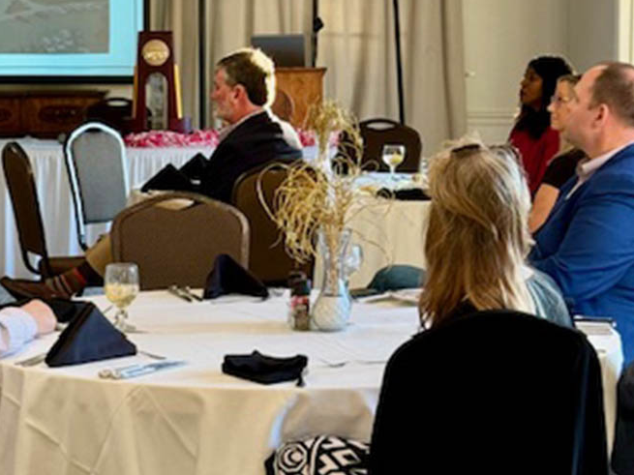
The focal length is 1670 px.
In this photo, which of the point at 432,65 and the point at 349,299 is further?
the point at 432,65

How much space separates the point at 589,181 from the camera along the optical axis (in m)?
4.40

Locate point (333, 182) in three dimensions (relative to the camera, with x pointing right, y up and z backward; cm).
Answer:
(4, 12, -375)

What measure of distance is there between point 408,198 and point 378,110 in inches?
197

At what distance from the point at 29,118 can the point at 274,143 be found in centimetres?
512

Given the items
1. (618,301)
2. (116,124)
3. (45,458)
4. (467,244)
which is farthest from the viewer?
(116,124)

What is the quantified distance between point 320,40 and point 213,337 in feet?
25.9

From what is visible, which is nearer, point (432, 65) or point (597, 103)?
point (597, 103)

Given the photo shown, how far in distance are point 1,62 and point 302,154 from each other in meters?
5.44

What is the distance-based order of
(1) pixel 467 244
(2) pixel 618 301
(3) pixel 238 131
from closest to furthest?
(1) pixel 467 244
(2) pixel 618 301
(3) pixel 238 131

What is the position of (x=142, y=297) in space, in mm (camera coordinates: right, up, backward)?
(-443, -153, -4246)

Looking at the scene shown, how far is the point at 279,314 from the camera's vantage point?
4.00 meters

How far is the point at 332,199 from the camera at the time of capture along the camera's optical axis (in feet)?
12.3

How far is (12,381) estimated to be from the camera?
340cm

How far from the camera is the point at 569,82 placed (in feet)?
19.0

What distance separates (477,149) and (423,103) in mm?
8461

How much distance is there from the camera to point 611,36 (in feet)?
31.9

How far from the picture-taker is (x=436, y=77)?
11.4 metres

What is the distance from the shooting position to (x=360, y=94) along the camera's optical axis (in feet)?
37.8

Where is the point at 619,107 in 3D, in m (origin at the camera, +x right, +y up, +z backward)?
(0.81, 0.35, -4.49)

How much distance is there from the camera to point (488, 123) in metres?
11.5

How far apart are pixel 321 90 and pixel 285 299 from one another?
20.8 feet

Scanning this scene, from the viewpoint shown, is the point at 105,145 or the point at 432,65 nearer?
the point at 105,145
